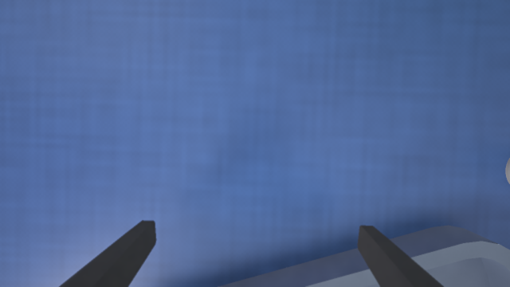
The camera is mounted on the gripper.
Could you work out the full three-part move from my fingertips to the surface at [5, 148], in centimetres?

left by 14, up by 3 and forward by 3

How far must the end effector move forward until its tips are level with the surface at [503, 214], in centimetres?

3

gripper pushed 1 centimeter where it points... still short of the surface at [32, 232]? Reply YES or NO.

YES

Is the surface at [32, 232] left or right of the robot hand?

left

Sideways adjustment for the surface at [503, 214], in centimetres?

right by 14

